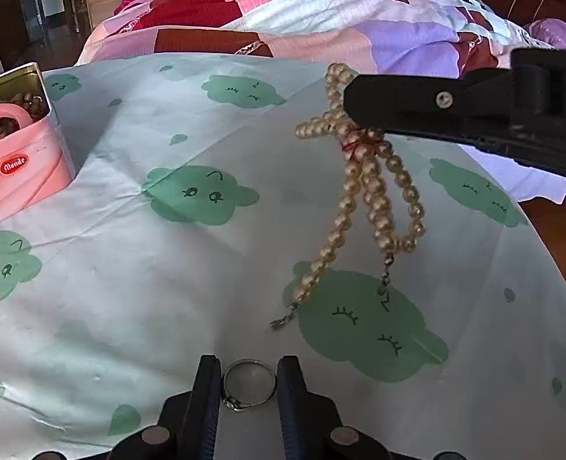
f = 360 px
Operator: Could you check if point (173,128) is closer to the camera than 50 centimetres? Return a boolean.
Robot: true
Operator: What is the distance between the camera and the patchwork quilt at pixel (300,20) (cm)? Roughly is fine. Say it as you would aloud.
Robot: sixty centimetres
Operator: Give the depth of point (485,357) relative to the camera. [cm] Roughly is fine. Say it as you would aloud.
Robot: twelve centimetres
